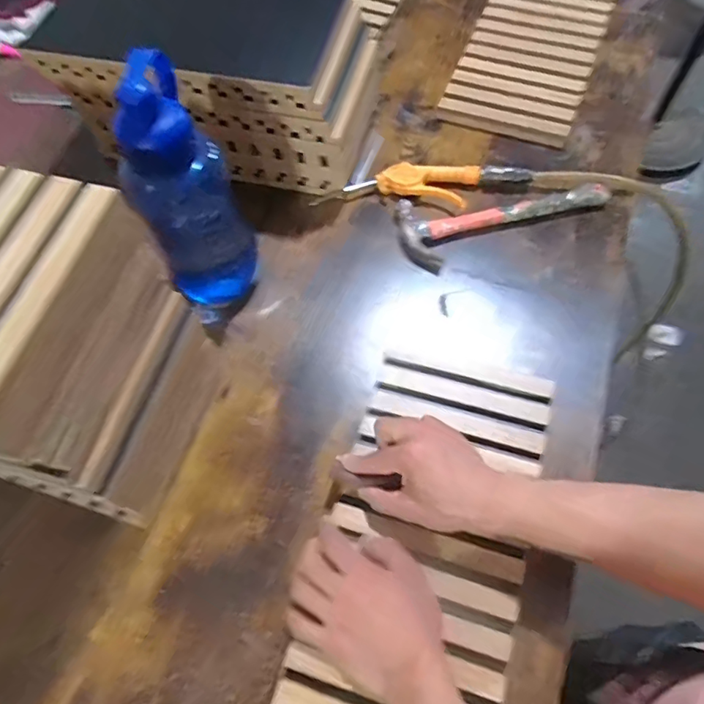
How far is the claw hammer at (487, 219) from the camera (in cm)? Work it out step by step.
Opposite edges: (395, 215), (610, 199)
Physical span across the view ≈ 27.5 cm
Span in pixels = √((610 − 395)² + (215 − 199)²) = 216 px
Focal length ≈ 530 px
Distance = focal length × physical span ÷ span in pixels = 530 × 27.5 ÷ 216 = 67.5 cm
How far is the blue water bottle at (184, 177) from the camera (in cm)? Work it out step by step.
Opposite edges: (119, 78), (242, 298)
Physical span across the view ≈ 26.2 cm
Span in pixels = √((242 − 119)² + (298 − 78)²) = 252 px
Distance = focal length × physical span ÷ span in pixels = 530 × 26.2 ÷ 252 = 55.1 cm
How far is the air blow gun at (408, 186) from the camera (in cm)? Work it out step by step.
Opposite edges: (309, 204), (533, 172)
Physical span across the view ≈ 29.6 cm
Span in pixels = √((533 − 309)² + (204 − 172)²) = 226 px
Distance = focal length × physical span ÷ span in pixels = 530 × 29.6 ÷ 226 = 69.4 cm
